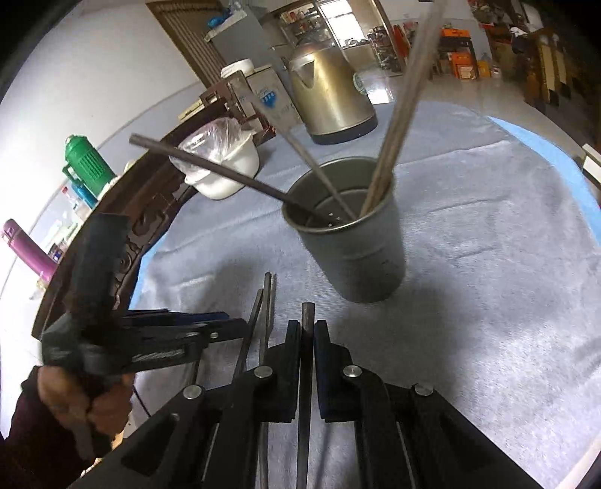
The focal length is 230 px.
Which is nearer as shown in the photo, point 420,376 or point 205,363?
point 420,376

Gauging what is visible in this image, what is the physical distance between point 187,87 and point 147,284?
2.268 m

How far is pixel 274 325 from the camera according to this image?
22.7cm

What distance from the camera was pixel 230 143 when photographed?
1.302ft

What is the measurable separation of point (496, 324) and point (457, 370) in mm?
50

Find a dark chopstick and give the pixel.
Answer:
(305, 376)

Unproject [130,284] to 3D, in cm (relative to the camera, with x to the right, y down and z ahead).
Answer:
(-43.6, 4.6, 45.9)

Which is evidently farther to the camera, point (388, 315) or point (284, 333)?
point (284, 333)

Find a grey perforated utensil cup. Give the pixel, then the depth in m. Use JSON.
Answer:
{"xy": [353, 252], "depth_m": 0.144}

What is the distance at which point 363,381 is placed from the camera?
7.3 cm

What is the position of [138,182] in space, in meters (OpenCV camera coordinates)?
(-0.439, -0.219, 0.467)

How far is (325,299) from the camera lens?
222 mm

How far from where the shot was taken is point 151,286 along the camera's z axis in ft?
1.288

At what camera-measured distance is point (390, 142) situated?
0.379ft

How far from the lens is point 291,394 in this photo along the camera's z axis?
0.070 metres

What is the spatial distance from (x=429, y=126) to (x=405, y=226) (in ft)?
0.912

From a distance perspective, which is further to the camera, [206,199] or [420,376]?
[206,199]

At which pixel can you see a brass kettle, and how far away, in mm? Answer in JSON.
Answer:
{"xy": [326, 98], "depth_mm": 344}

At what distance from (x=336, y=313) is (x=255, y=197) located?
0.290m

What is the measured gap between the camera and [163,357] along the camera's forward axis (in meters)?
0.117
